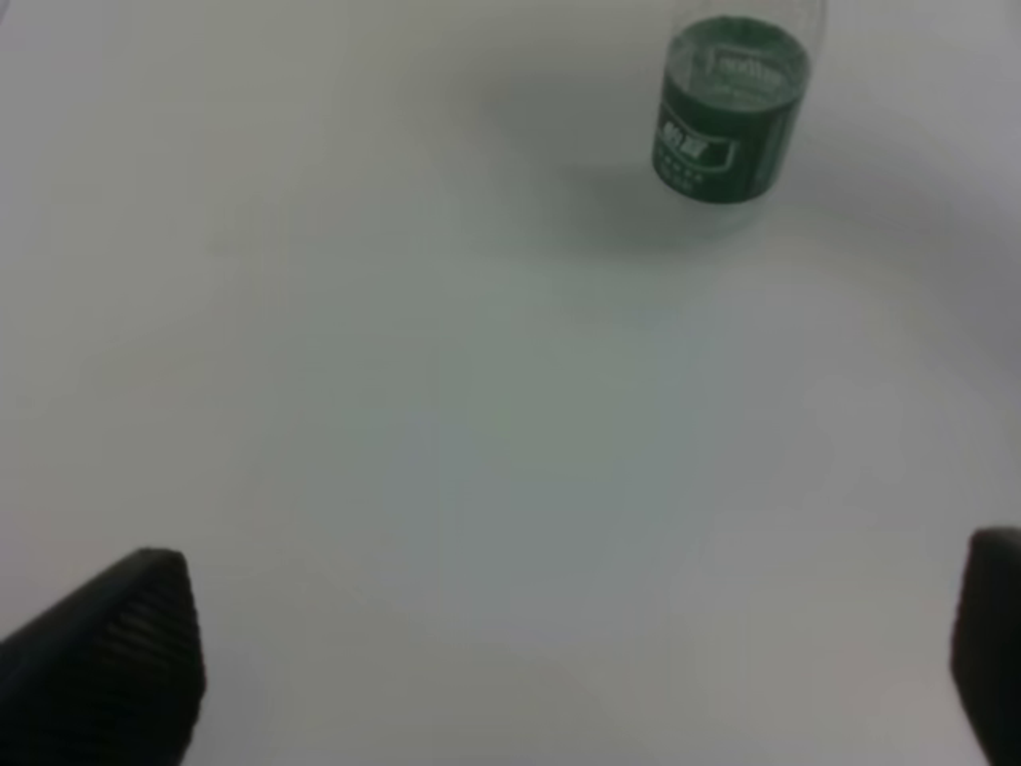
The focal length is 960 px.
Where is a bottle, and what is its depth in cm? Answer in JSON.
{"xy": [731, 109], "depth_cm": 37.2}
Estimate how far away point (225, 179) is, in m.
0.453
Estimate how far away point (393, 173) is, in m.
0.460
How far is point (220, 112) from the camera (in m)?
0.483
